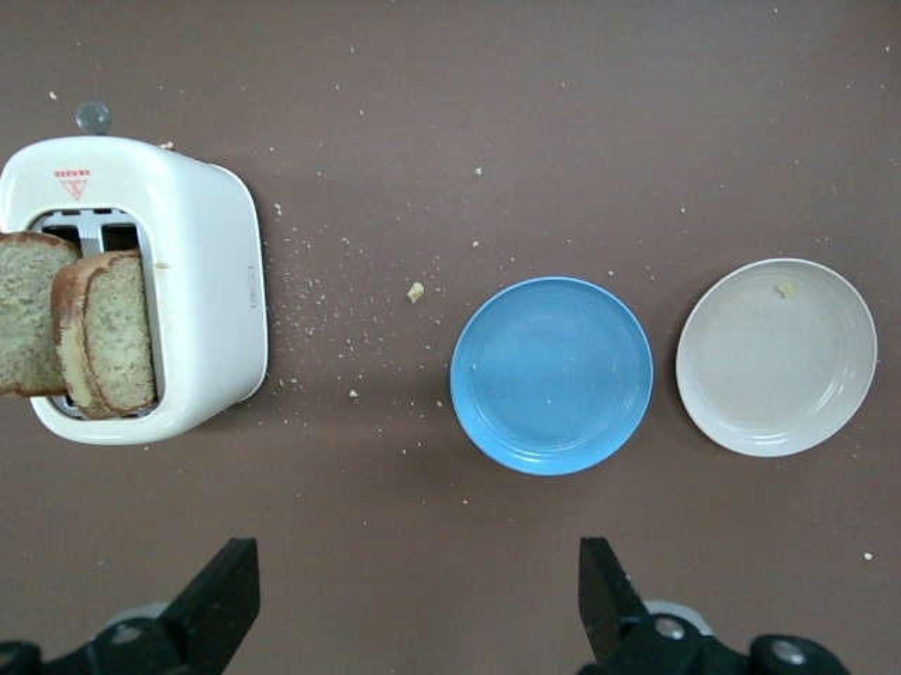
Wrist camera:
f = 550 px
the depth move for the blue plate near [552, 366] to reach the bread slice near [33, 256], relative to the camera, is closer
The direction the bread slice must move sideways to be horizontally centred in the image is right.
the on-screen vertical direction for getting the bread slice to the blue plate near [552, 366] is down
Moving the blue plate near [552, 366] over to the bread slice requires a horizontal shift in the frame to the left.
